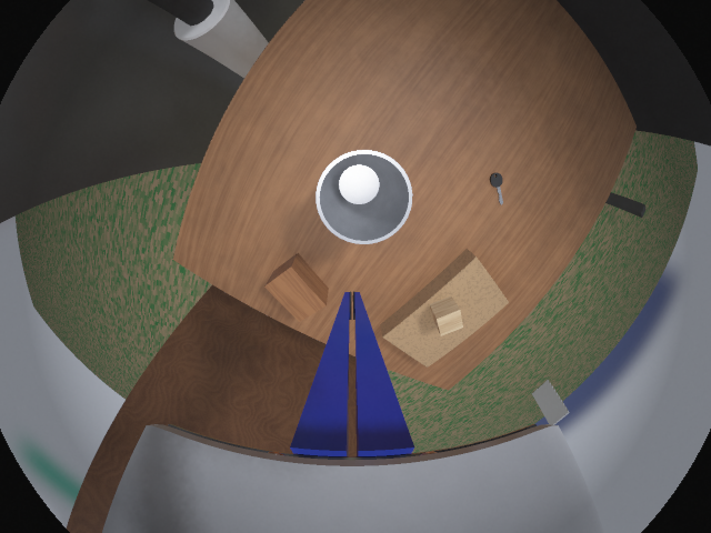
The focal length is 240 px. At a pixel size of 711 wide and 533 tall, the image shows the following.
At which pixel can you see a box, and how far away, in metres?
[418,315], 0.326 metres

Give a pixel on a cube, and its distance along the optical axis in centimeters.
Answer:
(447, 315), 28.7 centimeters

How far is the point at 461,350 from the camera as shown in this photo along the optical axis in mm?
405

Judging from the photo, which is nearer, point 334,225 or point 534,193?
point 334,225

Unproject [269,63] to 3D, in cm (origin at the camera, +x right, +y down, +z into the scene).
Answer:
(-10.3, -24.2, 20.6)

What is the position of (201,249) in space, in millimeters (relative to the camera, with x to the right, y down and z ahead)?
(-225, -25, 306)

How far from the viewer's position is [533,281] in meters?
0.35

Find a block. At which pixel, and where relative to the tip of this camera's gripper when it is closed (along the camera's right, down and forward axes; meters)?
(298,288), offset (-0.067, 0.009, 0.143)

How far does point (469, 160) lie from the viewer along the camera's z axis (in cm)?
26.5

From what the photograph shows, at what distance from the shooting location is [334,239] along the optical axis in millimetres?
307

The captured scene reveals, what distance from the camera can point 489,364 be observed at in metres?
1.79

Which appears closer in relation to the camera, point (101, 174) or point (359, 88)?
point (359, 88)

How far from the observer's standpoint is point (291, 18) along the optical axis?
178mm

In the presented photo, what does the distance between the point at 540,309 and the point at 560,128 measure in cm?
185.7

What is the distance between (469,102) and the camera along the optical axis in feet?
0.76

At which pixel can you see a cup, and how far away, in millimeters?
[363, 197], 281 millimeters

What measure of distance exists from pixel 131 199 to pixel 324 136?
5.562 ft

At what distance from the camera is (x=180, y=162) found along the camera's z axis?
59.1cm

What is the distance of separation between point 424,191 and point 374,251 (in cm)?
10.1

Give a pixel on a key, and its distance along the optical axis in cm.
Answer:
[497, 184], 27.5 cm

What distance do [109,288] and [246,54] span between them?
2.36 metres

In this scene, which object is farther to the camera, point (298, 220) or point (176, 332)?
point (176, 332)
